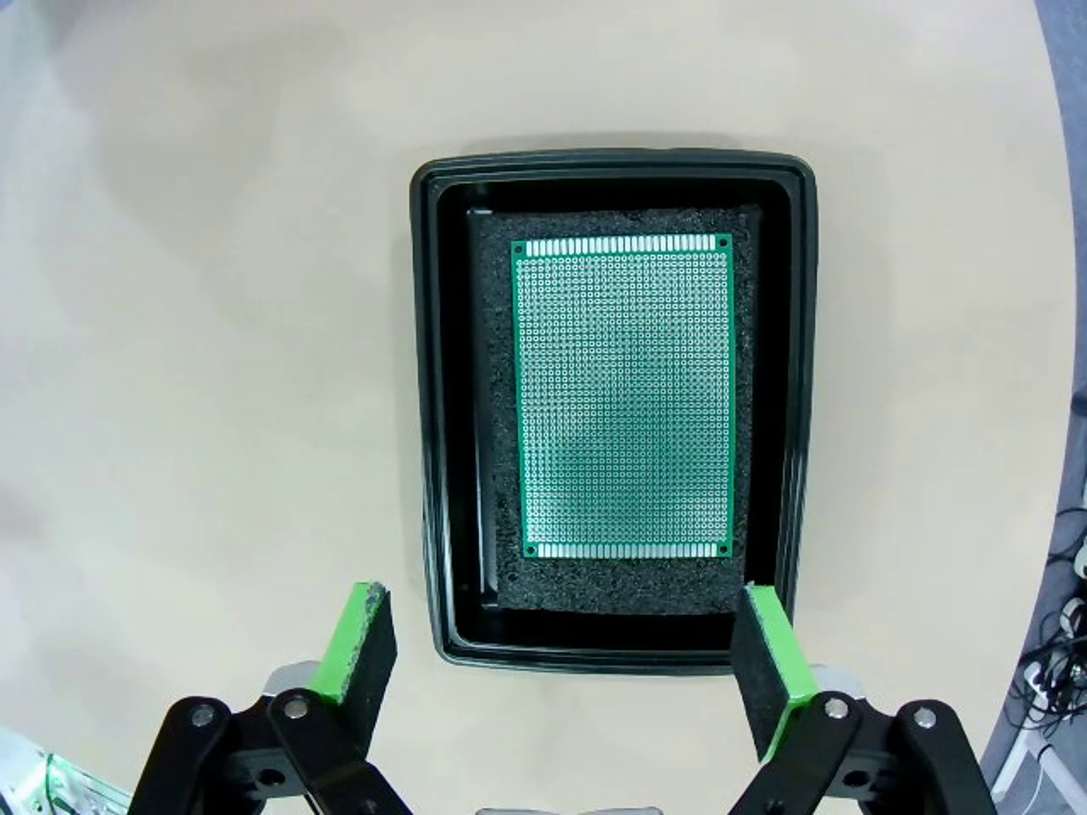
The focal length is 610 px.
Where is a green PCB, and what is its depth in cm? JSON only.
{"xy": [622, 396], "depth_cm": 21.8}
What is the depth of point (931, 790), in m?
0.07
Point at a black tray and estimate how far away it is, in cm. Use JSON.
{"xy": [439, 408], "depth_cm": 21.4}
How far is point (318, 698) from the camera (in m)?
0.09
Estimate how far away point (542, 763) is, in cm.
26.5
